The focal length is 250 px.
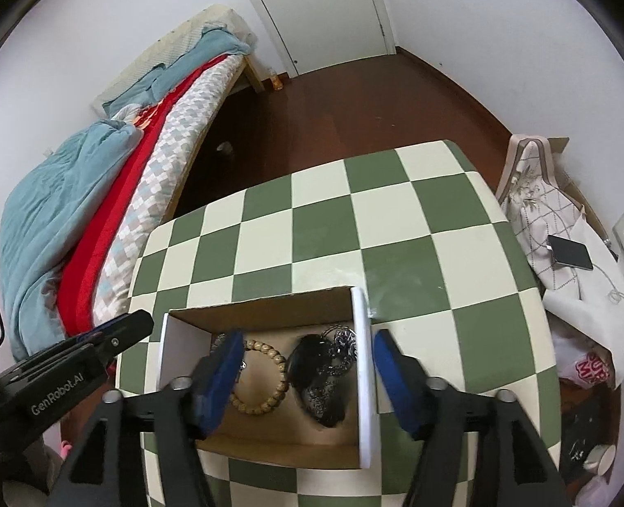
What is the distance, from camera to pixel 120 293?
1.213 feet

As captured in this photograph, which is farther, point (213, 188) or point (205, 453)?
point (213, 188)

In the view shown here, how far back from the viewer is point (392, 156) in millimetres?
303

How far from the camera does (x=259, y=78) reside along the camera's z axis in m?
1.673

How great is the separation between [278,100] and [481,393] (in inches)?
72.68

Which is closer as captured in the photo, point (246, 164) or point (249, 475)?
point (249, 475)

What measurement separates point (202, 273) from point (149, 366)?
0.150 m

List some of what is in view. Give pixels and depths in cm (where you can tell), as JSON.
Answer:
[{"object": "green-and-cream checkered table", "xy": [392, 236], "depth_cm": 24.6}, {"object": "black watch", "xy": [314, 379], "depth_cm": 19.8}, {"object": "cardboard box", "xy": [265, 441], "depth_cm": 18.1}, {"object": "silver chain", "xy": [345, 346]}, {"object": "wooden bead bracelet", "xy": [265, 379]}]

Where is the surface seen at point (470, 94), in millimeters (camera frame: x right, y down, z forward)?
(774, -795, 877)

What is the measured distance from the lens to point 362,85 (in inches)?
51.34

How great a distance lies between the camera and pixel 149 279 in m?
0.343

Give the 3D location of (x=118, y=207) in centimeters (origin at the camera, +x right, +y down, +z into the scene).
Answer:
(-45.7, -11.8, 46.3)

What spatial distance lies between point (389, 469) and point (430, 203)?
26.1 centimetres

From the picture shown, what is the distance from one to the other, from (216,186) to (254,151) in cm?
27.4

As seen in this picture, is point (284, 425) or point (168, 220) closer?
point (284, 425)

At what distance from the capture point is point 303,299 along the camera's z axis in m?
0.177

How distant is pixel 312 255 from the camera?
0.265 m

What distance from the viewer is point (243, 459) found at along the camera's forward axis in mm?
119
